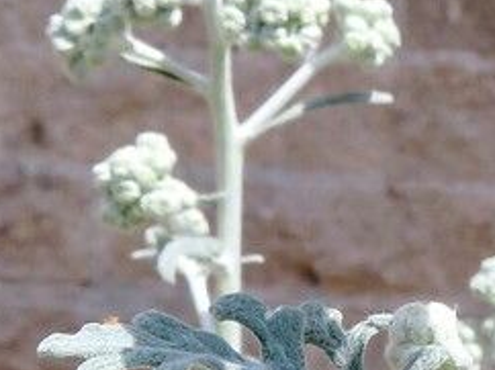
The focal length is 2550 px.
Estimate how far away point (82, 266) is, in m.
0.963
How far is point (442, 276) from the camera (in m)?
0.938
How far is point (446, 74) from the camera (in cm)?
92.7
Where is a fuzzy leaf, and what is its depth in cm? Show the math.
Location: (144, 352)
Opposite edges: (39, 346), (244, 360)
Size in the image = sqrt((244 - 39)**2 + (360 - 346)**2) = 205 px
Real size ~ 3.9 cm
Distance = focal length * real size / size in the image = 2550 * 3.9 / 205 = 48.5 cm
